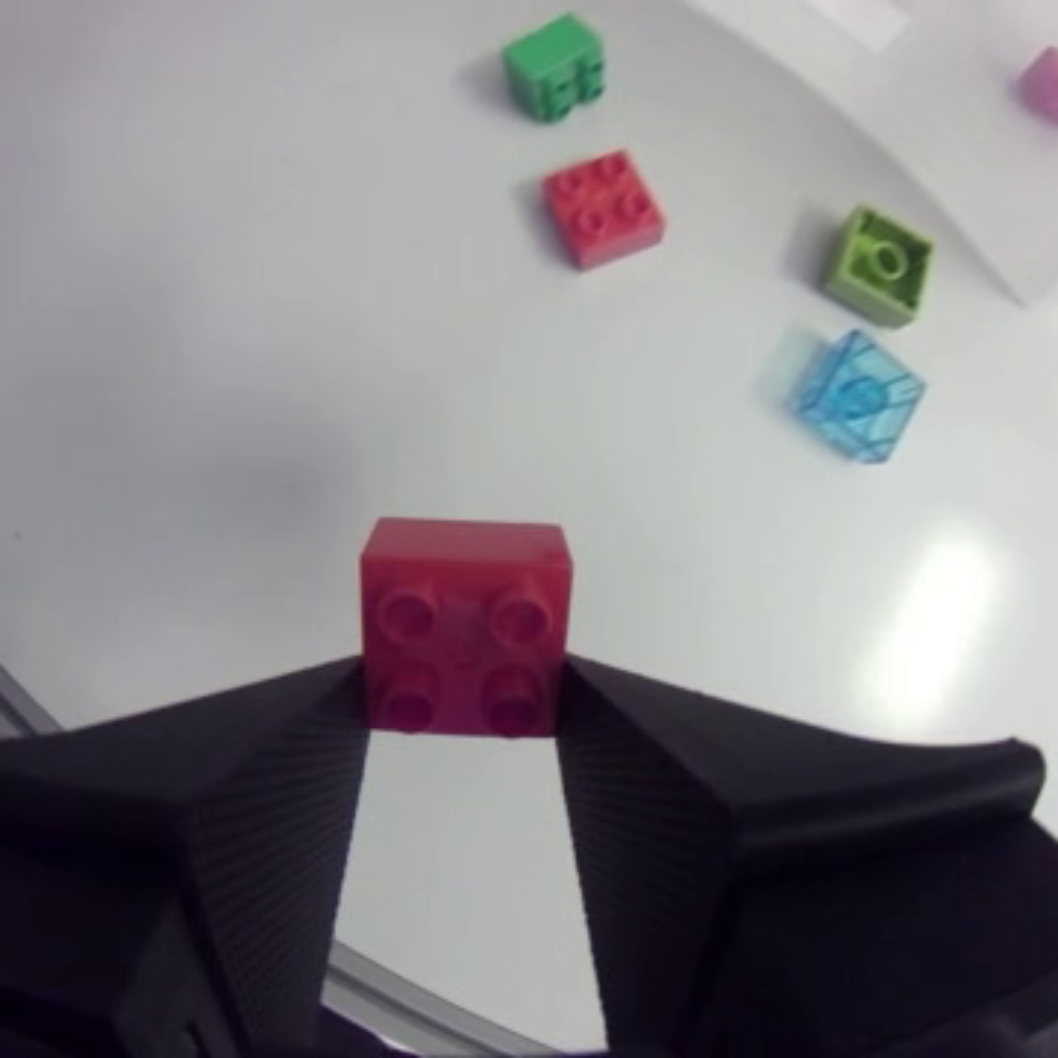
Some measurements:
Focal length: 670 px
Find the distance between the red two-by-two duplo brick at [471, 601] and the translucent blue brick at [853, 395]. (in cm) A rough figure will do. 16 centimetres
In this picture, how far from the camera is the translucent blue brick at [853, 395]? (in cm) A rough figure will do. 19 centimetres
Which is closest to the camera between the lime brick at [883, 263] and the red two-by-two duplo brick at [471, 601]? The red two-by-two duplo brick
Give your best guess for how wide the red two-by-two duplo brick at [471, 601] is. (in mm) 30 millimetres
